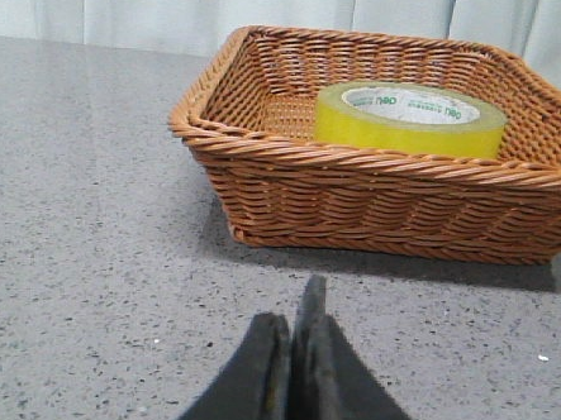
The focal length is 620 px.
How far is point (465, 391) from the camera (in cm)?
23.8
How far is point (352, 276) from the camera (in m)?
0.308
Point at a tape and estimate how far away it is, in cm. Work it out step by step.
Position in the image: (441, 125)
Endpoints: (315, 108), (503, 128)
Size in the image = √((503 - 315)² + (128 - 108)²) = 189 px
True size ≈ 10.5 cm
Depth = focal length × true size / size in the image = 620 × 10.5 / 189 = 34.4 cm
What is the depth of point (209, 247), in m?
0.323
